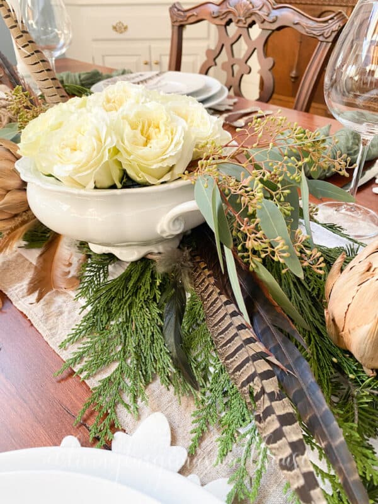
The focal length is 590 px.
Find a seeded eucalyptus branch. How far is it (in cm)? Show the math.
Location: (268, 193)
Edge pixels: (240, 308), (285, 119)
Apparent span = sqrt((285 - 240)^2 + (308 - 119)^2) = 194 px
Physical span ≈ 22.6 cm
Distance = focal length * physical span / apparent span = 590 * 22.6 / 194 = 68.7 cm
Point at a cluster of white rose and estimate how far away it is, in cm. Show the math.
Location: (120, 136)
Edge pixels: (19, 145), (222, 128)
Apparent span = sqrt((222 - 19)^2 + (145 - 128)^2) = 204 px
Physical span ≈ 23.4 cm
Distance = focal length * physical span / apparent span = 590 * 23.4 / 204 = 67.7 cm
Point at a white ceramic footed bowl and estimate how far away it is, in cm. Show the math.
Location: (114, 213)
Edge pixels: (28, 200), (201, 223)
Apparent span = sqrt((201 - 28)^2 + (223 - 200)^2) = 175 px
Physical span ≈ 21.0 cm
Distance = focal length * physical span / apparent span = 590 * 21.0 / 175 = 70.8 cm
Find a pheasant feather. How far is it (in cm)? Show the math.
Location: (54, 269)
Edge pixels: (37, 302), (66, 244)
Apparent span = sqrt((66 - 37)^2 + (302 - 244)^2) = 65 px
Physical span ≈ 8.8 cm
Distance = focal length * physical span / apparent span = 590 * 8.8 / 65 = 79.9 cm
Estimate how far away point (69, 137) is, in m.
0.669
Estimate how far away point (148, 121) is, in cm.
68.0
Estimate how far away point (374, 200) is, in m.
0.973
